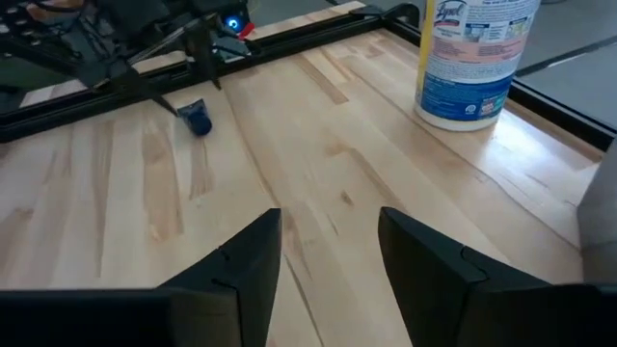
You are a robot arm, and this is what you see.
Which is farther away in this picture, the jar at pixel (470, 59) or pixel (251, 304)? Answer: the jar at pixel (470, 59)
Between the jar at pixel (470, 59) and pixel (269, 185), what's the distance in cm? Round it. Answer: about 26 cm
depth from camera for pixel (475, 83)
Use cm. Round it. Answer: about 34 cm
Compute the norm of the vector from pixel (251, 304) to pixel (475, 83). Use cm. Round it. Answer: about 36 cm
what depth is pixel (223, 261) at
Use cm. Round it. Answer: about 7 cm
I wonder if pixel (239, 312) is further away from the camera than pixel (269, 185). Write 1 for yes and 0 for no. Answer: 0
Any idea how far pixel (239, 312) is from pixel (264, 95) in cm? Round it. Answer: about 48 cm
